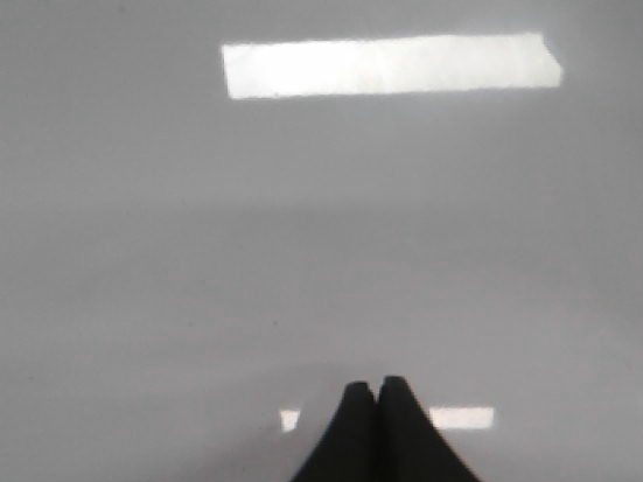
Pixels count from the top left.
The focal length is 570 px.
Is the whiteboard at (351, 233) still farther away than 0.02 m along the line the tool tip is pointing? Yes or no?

yes

